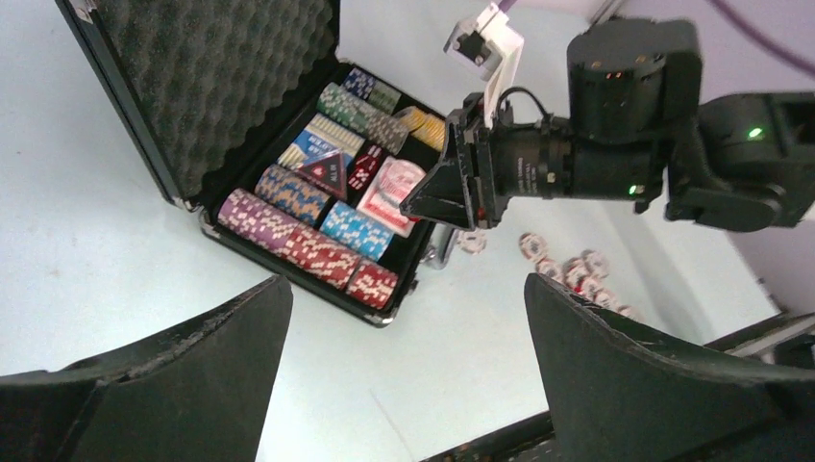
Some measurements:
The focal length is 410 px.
finger-to-black case seen at (286, 115) gap = 36.7 cm
